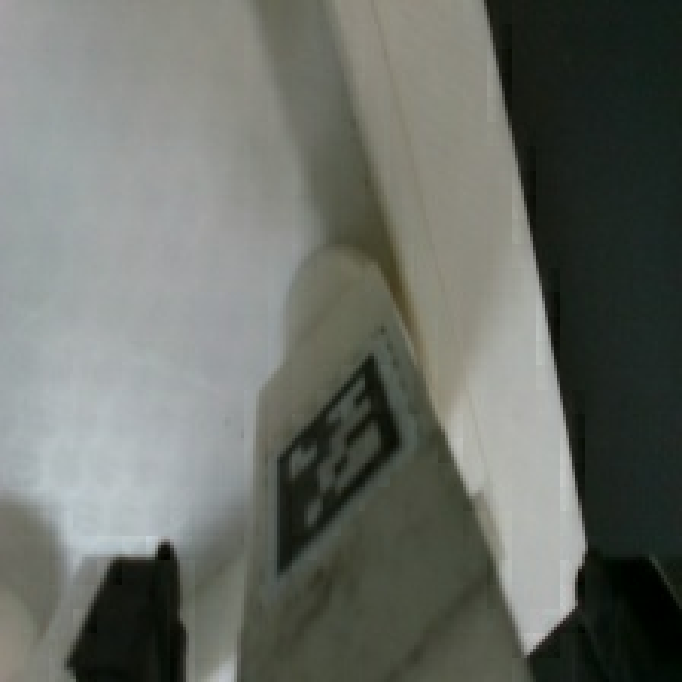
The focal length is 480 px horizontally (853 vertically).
> What's the camera depth reading for the surface at <123, 92>? [centimetres]
11.5
> What's the camera depth reading for the surface at <260, 278>? [centimetres]
12.7
> What's the camera depth reading for the surface at <665, 229>? [centimetres]
14.3
> What's the camera depth reading for the surface at <123, 552>? [centimetres]
13.6
> What's the camera depth reading for the surface at <214, 461>? [centimetres]
13.5
> What's the camera depth reading for the surface at <83, 473>? [centimetres]
13.1
